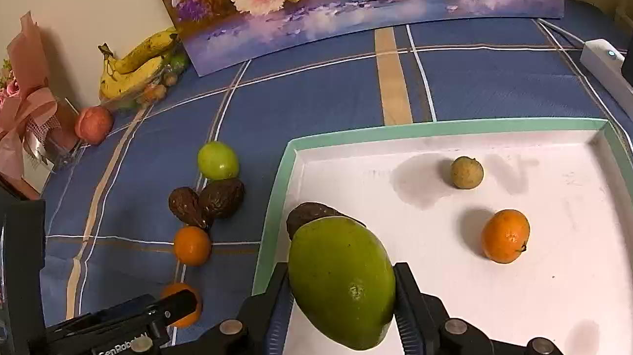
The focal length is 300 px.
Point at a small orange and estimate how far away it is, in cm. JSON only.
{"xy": [505, 233], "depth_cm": 15.9}
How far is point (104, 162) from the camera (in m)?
0.397
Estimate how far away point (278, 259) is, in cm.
21.3
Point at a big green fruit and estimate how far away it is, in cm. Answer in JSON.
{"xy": [341, 277], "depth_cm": 9.5}
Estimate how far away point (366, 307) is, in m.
0.094
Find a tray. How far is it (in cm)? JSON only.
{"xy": [589, 286], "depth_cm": 14.7}
